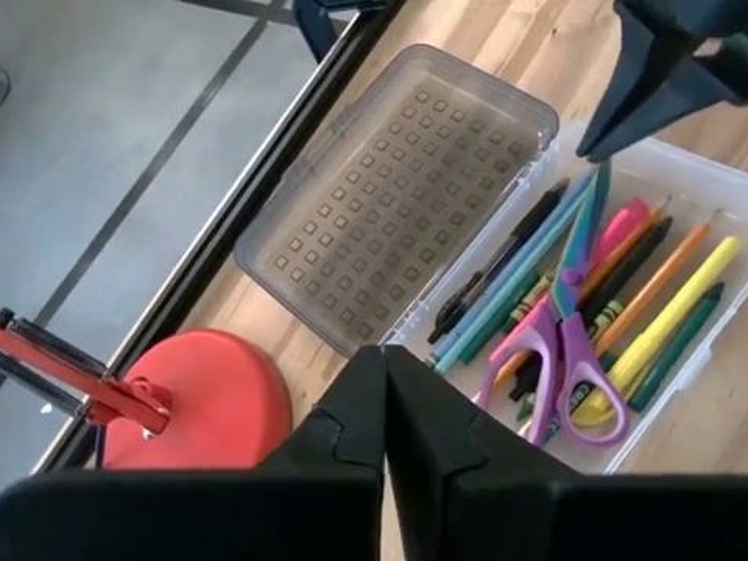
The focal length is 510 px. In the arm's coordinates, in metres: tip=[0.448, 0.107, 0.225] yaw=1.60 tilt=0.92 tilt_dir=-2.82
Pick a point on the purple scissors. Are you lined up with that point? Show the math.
Purple scissors: at (550, 335)
Going straight down, the gripper lands at: (490, 493)
Gap right in the picture ≈ 0.046 m
Gap up in the picture ≈ 0.080 m
Picture right, in the arm's axes = (cos(yaw), sin(yaw)) = (cos(1.60), sin(1.60)) = (-0.029, 1.000)
Picture up, in the arm's axes = (-sin(yaw), cos(yaw)) = (-1.000, -0.029)
Move = gap right · picture right + gap up · picture up = 0.046 · (-0.029, 1.000) + 0.080 · (-1.000, -0.029) = (-0.081, 0.044) m
Target = tip + move = (0.448, 0.107) + (-0.081, 0.044) = (0.367, 0.151) m
Length of the move = √((-0.081)² + 0.044²) = 0.092 m
Lined up (within 0.02 m)? 0.092 ≥ 0.02, so no
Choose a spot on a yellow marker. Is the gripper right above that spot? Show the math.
Yellow marker: at (592, 413)
Going straight down, the gripper lands at: (490, 493)
Gap right in the picture ≈ 0.061 m
Gap up in the picture ≈ 0.039 m
Picture right, in the arm's axes = (cos(yaw), sin(yaw)) = (cos(1.60), sin(1.60)) = (-0.029, 1.000)
Picture up, in the arm's axes = (-sin(yaw), cos(yaw)) = (-1.000, -0.029)
Move = gap right · picture right + gap up · picture up = 0.061 · (-0.029, 1.000) + 0.039 · (-1.000, -0.029) = (-0.041, 0.060) m
Target = tip + move = (0.448, 0.107) + (-0.041, 0.060) = (0.407, 0.167) m
Length of the move = √((-0.041)² + 0.060²) = 0.073 m
Lined up (within 0.02 m)? 0.073 ≥ 0.02, so no
